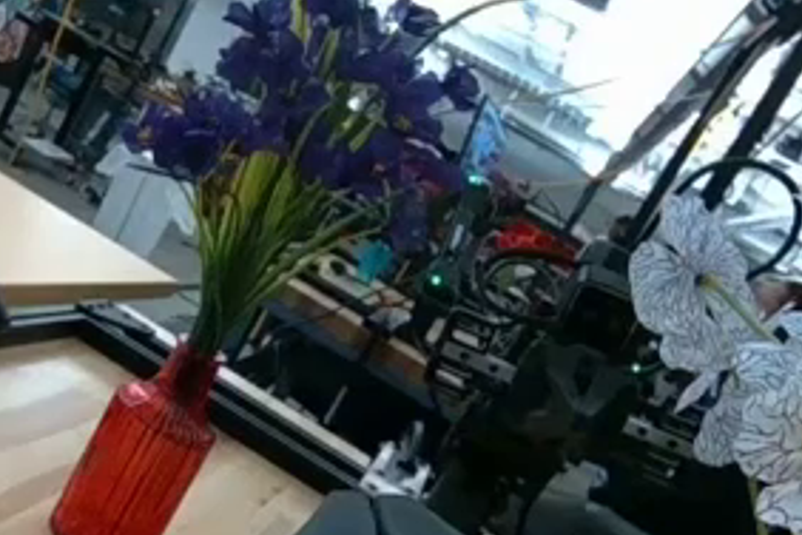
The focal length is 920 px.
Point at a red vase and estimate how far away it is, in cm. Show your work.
Location: (154, 439)
Edge pixels: (94, 431), (193, 482)
Size in pixels = sqrt((193 - 94)**2 + (482 - 431)**2) = 111 px
Real size ~ 5.8 cm
Distance from the camera = focal length * real size / size in pixels = 920 * 5.8 / 111 = 48.1 cm
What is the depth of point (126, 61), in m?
5.193
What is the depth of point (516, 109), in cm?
519.7
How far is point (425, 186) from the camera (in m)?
0.428
